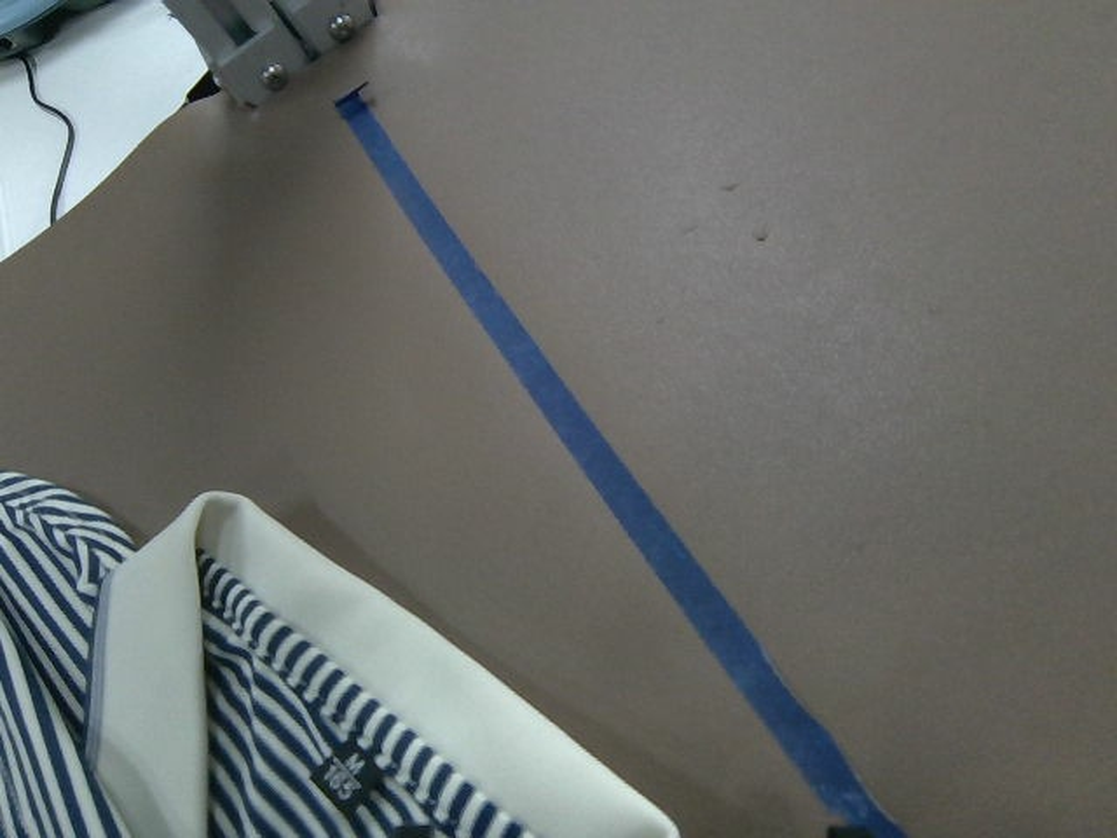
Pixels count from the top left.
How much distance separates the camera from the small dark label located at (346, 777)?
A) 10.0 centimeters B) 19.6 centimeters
B

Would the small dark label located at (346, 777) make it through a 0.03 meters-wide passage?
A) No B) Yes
B

